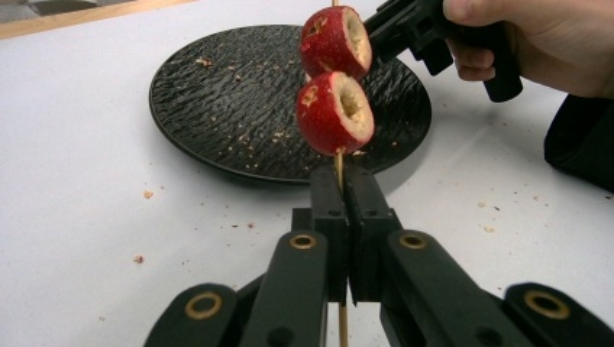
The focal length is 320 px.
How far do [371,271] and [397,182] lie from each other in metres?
0.141

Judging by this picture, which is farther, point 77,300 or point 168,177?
point 168,177

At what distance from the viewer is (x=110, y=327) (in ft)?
0.443

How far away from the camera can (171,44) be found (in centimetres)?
31.2

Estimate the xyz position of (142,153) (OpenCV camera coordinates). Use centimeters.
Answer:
(-10.9, -1.3, 20.8)

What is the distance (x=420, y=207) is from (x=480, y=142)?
0.094 metres

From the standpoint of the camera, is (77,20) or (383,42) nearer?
(383,42)

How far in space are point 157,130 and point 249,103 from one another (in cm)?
6.9

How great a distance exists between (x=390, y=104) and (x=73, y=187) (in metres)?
0.220

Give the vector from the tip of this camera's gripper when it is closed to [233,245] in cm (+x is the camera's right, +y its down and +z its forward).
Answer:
(-4.9, 3.1, 5.4)

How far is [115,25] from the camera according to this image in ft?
1.077

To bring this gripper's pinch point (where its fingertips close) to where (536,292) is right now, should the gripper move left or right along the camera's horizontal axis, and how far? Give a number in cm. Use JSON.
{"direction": "right", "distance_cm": 3.2}

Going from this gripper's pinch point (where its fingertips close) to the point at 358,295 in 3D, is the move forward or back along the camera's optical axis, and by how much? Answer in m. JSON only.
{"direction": "back", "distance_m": 0.035}

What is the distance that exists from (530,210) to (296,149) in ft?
0.515

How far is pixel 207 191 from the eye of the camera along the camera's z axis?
7.51 inches

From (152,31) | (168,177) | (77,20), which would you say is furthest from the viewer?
(77,20)

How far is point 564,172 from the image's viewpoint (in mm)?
230

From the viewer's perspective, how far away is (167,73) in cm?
23.7

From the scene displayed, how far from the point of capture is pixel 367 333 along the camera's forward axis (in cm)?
14.2

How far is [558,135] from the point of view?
234mm

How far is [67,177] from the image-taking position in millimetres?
188

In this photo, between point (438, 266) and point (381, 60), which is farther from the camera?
point (381, 60)

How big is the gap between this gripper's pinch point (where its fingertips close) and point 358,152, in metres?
0.093

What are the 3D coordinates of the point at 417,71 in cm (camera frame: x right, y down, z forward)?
(11.2, -10.4, 31.9)

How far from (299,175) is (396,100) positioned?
118 millimetres

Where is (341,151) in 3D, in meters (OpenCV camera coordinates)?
(0.010, -0.007, 0.093)

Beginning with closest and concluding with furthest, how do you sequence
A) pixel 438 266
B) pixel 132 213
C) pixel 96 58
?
pixel 438 266, pixel 132 213, pixel 96 58
